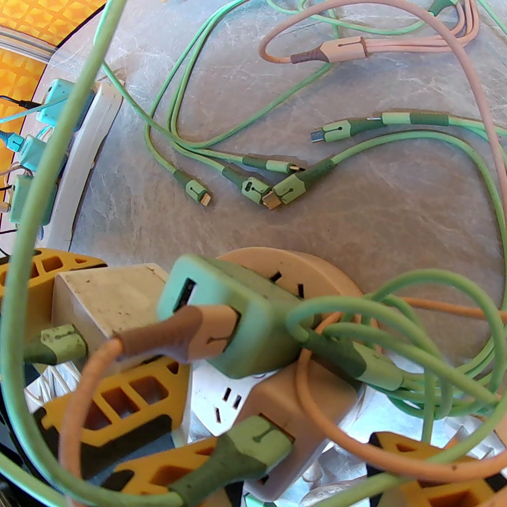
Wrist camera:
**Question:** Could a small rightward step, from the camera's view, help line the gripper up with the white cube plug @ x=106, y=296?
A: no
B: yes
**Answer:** A

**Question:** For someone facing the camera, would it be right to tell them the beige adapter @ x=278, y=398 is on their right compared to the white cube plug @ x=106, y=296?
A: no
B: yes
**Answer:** A

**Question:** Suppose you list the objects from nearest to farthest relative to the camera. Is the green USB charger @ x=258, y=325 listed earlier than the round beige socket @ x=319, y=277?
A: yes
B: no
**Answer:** A

